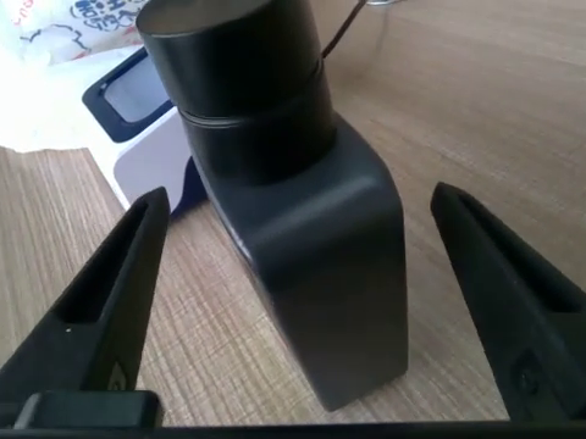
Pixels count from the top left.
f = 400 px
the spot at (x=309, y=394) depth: 15 cm
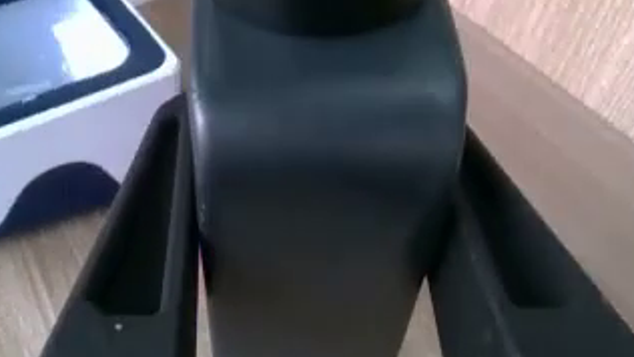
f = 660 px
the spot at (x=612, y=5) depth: 39 cm
